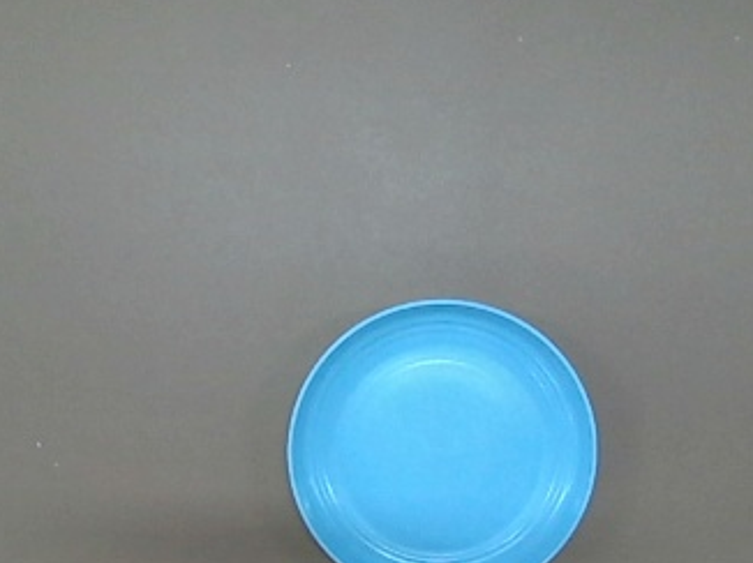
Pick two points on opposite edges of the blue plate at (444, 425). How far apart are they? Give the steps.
Real size ≈ 19.5 cm
Edge pixels: (289, 451), (594, 451)
Apparent size = 594 - 289 = 305 px
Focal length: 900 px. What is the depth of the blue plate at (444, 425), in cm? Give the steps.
Distance = focal length · real size / apparent size = 900 · 19.5 / 305 = 57.5 cm
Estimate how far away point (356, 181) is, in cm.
58.5
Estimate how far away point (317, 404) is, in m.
0.58
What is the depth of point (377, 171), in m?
0.58
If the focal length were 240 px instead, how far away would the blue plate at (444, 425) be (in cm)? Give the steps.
Distance = focal length · real size / apparent size = 240 · 19.5 / 305 = 15.3 cm
